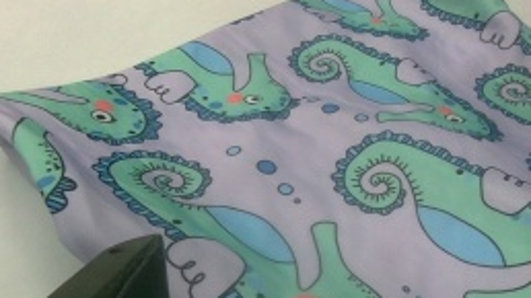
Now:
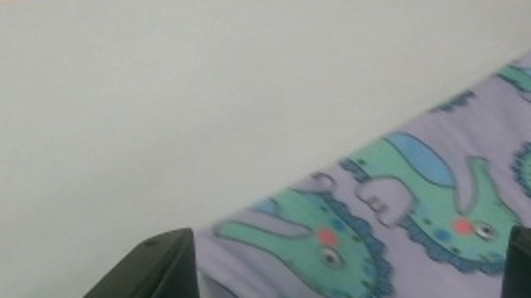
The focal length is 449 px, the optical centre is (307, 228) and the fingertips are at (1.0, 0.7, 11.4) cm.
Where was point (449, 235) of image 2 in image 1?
[221, 104]
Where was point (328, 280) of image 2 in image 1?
[91, 126]
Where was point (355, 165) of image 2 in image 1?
[146, 65]
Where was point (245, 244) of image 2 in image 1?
[16, 102]
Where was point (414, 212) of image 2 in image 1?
[194, 93]
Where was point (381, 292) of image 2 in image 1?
[145, 137]
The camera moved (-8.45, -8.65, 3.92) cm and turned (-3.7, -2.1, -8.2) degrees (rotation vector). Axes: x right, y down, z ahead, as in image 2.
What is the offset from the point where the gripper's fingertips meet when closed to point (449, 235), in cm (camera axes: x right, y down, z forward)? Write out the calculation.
Match in image 1: (221, 104)
Lens distortion: small
With the camera's turn undone = (221, 104) rotated by (3.7, 2.1, 8.2) degrees = (257, 63)
Disparity in x = 257 − 449 = -192 px
Pixels from centre = 257 − 307 = -50 px
Depth = (focal length × move right − pixels from centre × move ahead) ÷ disparity = (449 × (-8.45) − (-50) × 3.92) ÷ (-192) = (-3794.05 − (-196)) ÷ (-192) = -3598.05 ÷ (-192) = 18.7 cm
Right of the camera = (x − centre x) × depth ÷ focal length = (449 − 307) × 18.7 ÷ 449 = 5.9 cm
Down from the camera = (y − centre y) × depth ÷ focal length = (235 − 228) × 18.7 ÷ 449 = 0.3 cm
Offset = (right, down, depth) − fingertips = (5.9, 0.3, 18.7) − (1.0, 0.7, 11.4) = (4.9, -0.4, 7.3) cm
If I closed now, would that point be between the fingertips? no
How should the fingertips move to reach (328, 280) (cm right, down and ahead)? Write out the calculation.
Match in image 1: (91, 126)
Lens distortion: small
With the camera's turn undone = (91, 126) rotated by (3.7, 2.1, 8.2) degrees = (126, 68)
Disparity in y = 68 − 280 = -212 px
Pixels from centre = 68 − 228 = -160 px
Depth = (focal length × move down − pixels from centre × move ahead) ÷ disparity = (449 × (-8.65) − (-160) × 3.92) ÷ (-212) = (-3883.85 − (-627.2)) ÷ (-212) = -3256.65 ÷ (-212) = 15.4 cm
Right of the camera = (x − centre x) × depth ÷ focal length = (328 − 307) × 15.4 ÷ 449 = 0.7 cm
Down from the camera = (y − centre y) × depth ÷ focal length = (280 − 228) × 15.4 ÷ 449 = 1.8 cm
Offset = (right, down, depth) − fingertips = (0.7, 1.8, 15.4) − (1.0, 0.7, 11.4) = (-0.3, 1.1, 4.0) cm
If I closed now, would that point be between the fingertips? no
